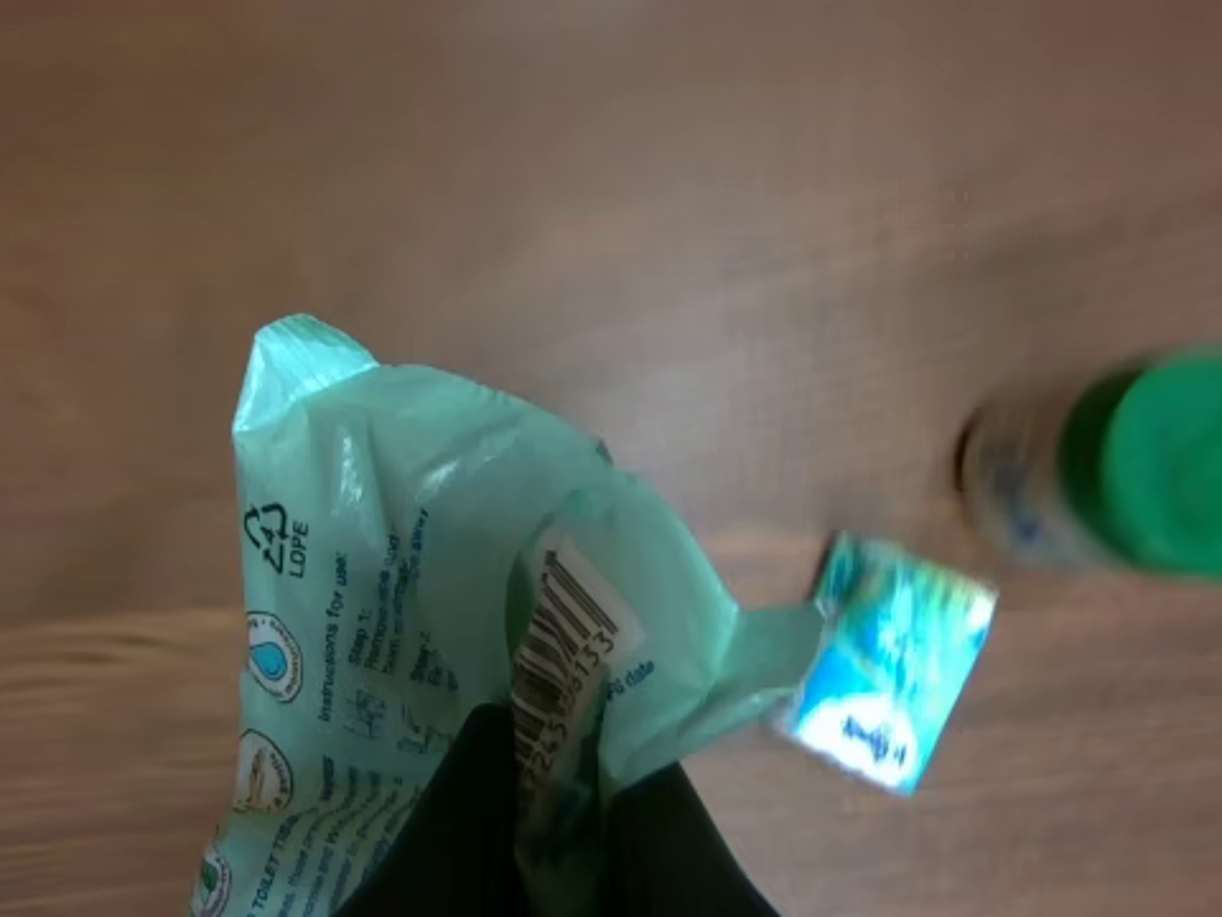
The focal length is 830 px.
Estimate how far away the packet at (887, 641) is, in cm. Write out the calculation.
Actual size ≈ 7.4 cm
Edge pixels: (837, 762), (923, 558)
Size in pixels = √((923 - 837)² + (762 - 558)²) = 221 px
Depth = focal length × actual size / size in pixels = 830 × 7.4 / 221 = 27.8 cm
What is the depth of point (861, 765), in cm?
27.3
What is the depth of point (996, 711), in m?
0.303
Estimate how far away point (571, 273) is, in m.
0.313
